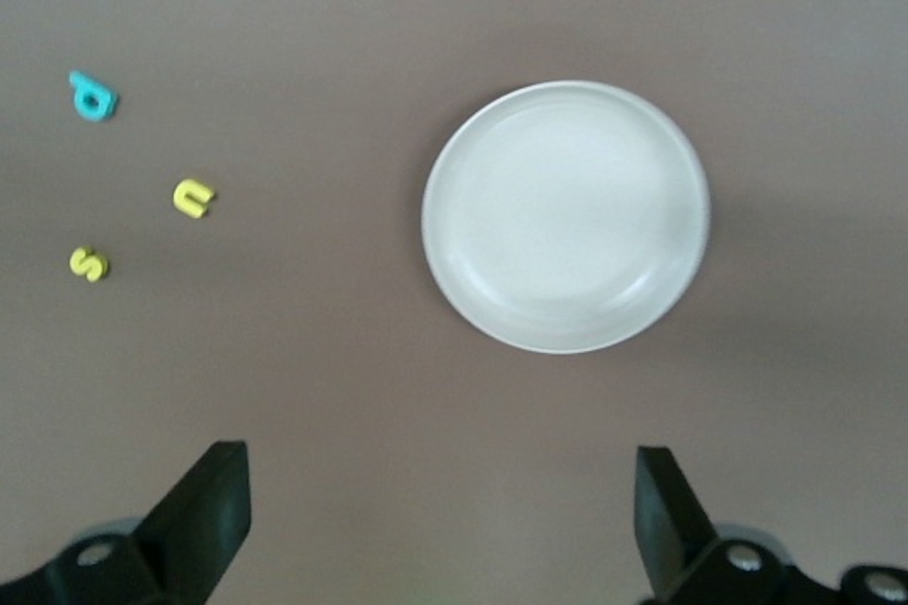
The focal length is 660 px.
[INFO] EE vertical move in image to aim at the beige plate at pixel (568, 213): Up
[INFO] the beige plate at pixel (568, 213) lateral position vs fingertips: Right by 7 cm
